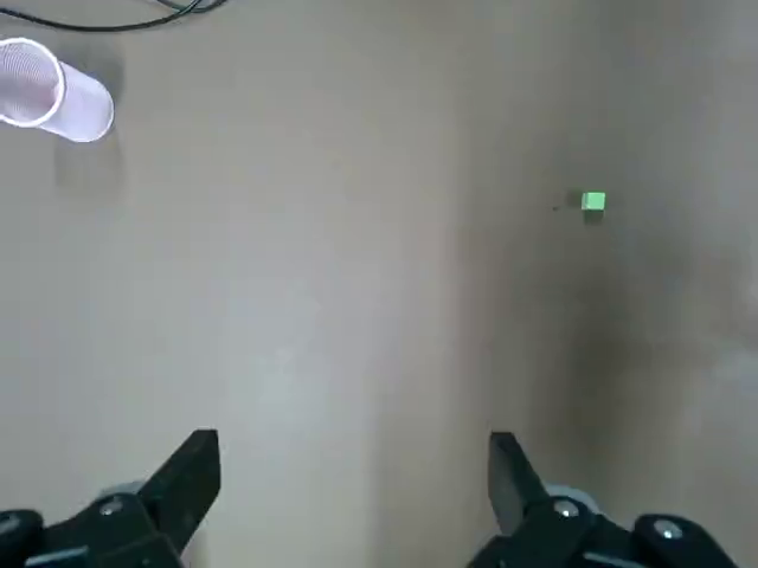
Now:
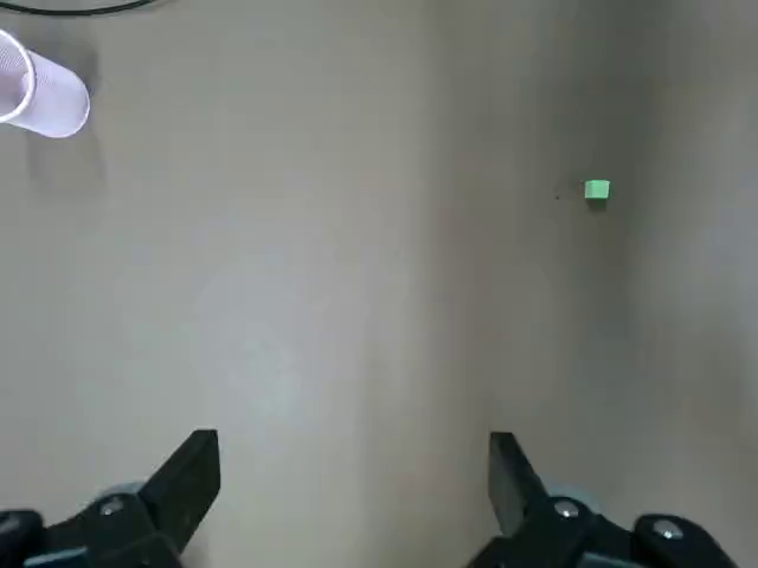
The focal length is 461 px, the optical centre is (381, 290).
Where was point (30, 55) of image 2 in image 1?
[61, 66]
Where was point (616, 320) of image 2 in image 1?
[611, 330]
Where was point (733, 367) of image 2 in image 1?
[728, 381]
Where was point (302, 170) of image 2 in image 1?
[309, 178]
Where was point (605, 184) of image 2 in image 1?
[601, 196]
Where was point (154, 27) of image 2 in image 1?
[176, 42]
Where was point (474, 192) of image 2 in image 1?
[473, 202]
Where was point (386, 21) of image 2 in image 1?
[393, 39]
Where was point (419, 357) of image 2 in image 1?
[417, 361]
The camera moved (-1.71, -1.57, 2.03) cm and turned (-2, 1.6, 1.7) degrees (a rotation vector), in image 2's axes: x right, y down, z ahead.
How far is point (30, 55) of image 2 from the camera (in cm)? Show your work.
Same point in image 1: (61, 66)
Lens distortion: small
Corrected for the turn = (61, 66) rotated by (2, -1.6, -1.7) degrees = (29, 51)
Shift in y = 51 - 55 = -4 px, too small to triangulate
Depth ≈ 47.9 cm
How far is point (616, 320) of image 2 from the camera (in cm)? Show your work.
Same point in image 1: (611, 330)
Lens distortion: small
Corrected for the turn = (611, 330) rotated by (2, -1.6, -1.7) degrees = (595, 307)
Shift in x = 595 - 616 = -21 px
Pixels from centre = 595 - 381 = 214 px
Depth = (focal length · move right - pixels from centre · move ahead) / shift = (461 · (-1.71) - 214 · 2.03) / (-21) = (-788.31 - 434.42) / (-21) = -1222.73 / (-21) = 58.2 cm
